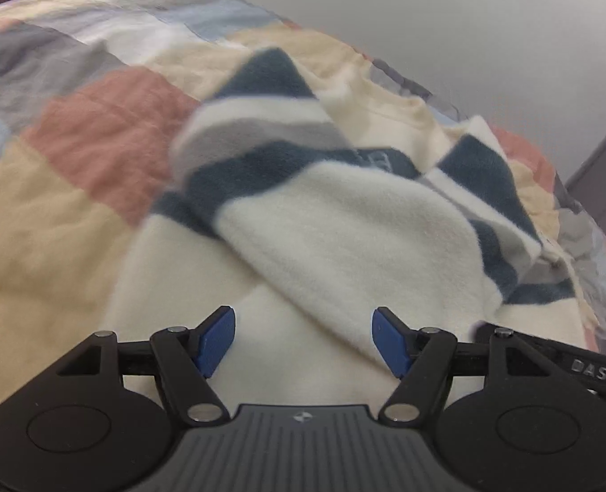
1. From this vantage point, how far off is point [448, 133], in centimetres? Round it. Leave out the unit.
47
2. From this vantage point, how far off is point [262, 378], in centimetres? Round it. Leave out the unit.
16
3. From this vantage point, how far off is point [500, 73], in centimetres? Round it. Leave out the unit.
125
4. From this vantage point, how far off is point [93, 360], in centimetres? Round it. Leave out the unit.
8
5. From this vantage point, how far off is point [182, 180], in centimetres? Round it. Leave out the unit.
22
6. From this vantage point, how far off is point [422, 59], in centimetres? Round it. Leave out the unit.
135
